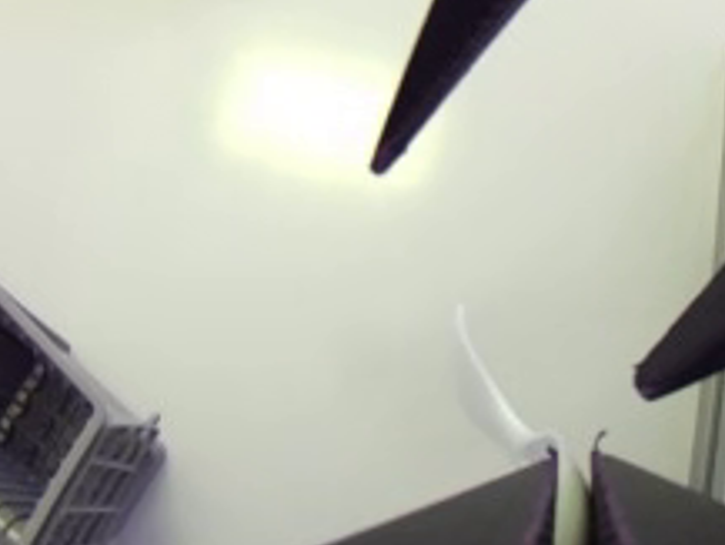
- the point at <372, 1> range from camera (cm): 39.5
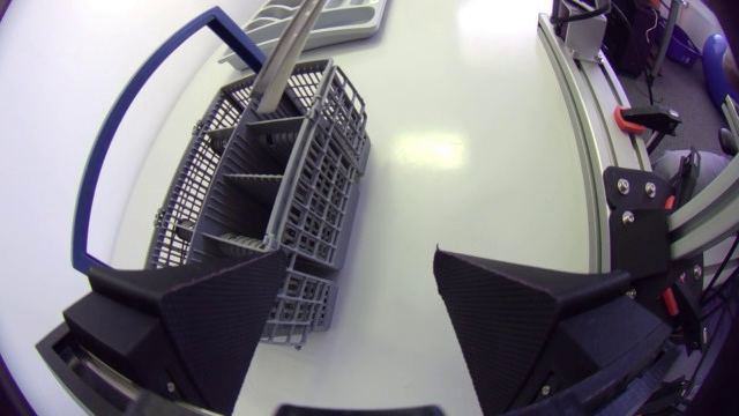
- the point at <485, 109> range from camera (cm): 26.5
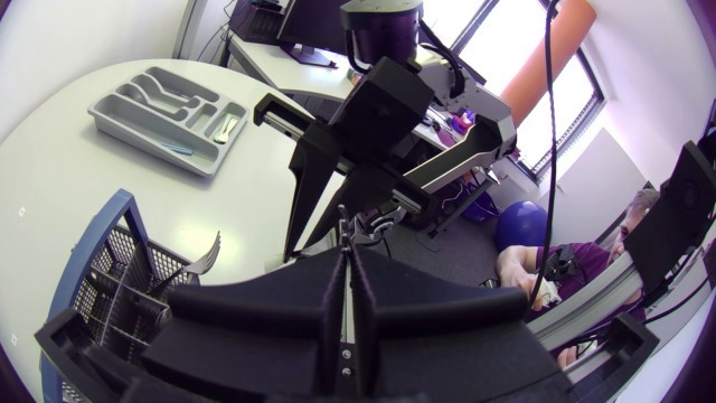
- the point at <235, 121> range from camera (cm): 62.3
